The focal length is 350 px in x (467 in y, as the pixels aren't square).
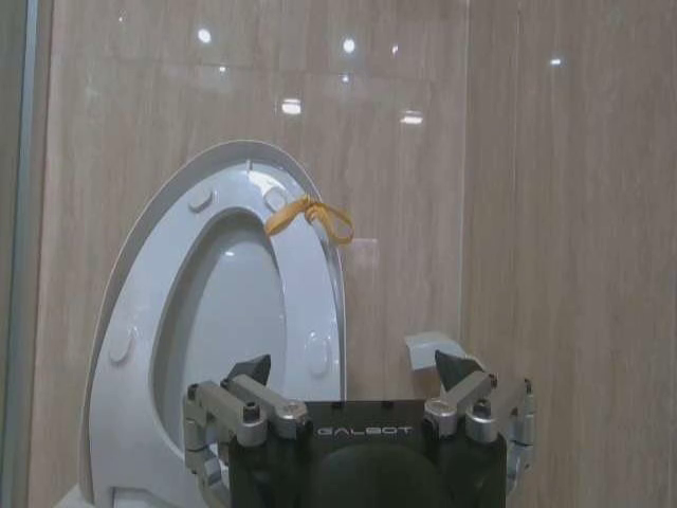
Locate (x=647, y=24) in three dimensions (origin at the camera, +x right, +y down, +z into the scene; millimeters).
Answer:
(321, -183, 355)

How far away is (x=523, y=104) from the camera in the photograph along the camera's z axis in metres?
0.59

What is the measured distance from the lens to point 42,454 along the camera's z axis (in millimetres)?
789

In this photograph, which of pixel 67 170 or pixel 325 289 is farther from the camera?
pixel 67 170

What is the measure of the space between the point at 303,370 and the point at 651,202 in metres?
0.43

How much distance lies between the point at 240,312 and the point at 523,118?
551mm

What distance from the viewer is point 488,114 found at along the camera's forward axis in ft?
2.42

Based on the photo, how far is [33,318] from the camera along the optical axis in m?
0.82

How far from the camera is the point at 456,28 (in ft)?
2.88

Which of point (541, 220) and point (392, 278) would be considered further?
point (392, 278)

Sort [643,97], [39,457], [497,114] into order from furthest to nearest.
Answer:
[39,457] > [497,114] > [643,97]

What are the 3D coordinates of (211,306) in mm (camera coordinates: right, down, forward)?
(-225, 62, 590)

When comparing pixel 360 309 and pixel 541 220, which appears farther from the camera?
pixel 360 309

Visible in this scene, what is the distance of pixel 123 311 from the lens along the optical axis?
53.8 centimetres

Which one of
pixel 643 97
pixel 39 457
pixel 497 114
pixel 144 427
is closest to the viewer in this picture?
pixel 643 97

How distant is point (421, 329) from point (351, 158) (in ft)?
1.19

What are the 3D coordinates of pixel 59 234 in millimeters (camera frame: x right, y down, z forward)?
(-696, -44, 838)

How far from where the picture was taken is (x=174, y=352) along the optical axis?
0.56m

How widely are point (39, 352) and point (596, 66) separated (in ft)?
3.82

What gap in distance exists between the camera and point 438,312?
83.4cm

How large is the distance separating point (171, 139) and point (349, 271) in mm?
515

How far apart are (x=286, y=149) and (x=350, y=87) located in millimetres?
204

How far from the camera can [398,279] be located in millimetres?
844
